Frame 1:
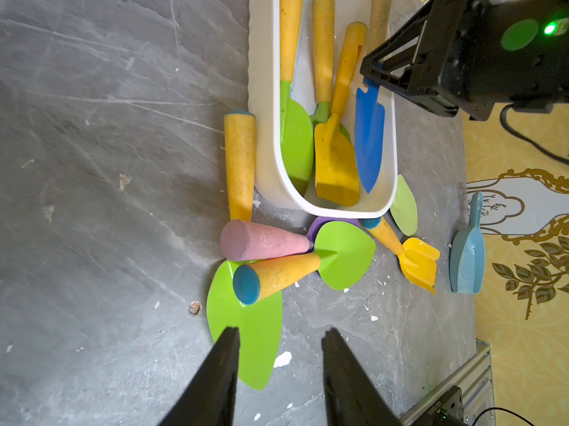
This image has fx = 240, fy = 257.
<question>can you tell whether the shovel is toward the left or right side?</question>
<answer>right</answer>
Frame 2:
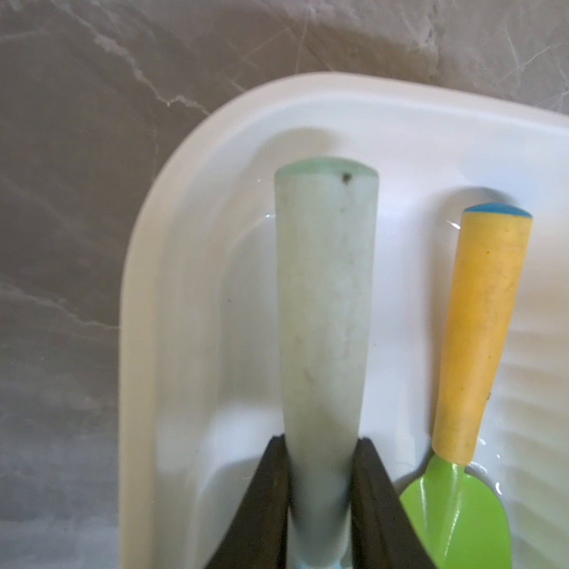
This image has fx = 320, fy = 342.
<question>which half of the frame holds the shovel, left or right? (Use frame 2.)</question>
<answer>right</answer>
